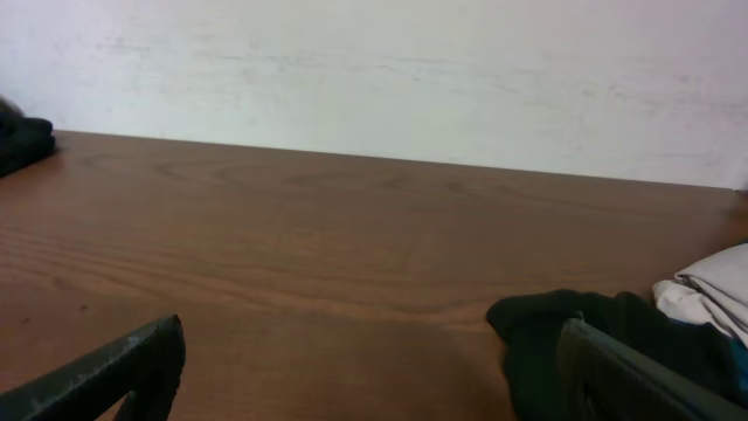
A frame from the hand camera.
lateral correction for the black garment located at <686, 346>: right
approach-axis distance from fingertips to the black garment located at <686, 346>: 14.5 centimeters
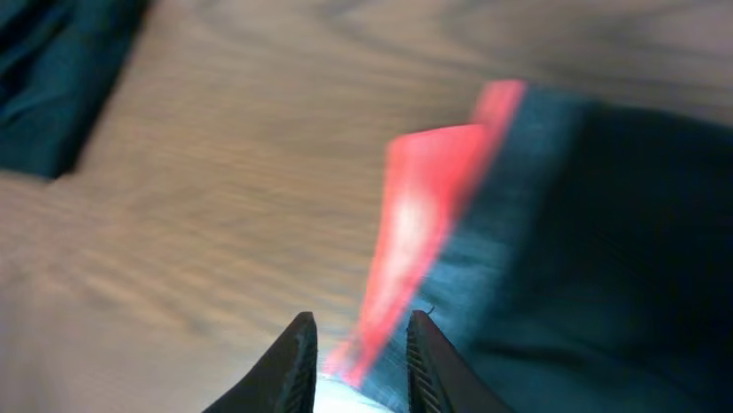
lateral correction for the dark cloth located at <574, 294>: right
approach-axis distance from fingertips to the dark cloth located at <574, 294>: 9.1 centimeters
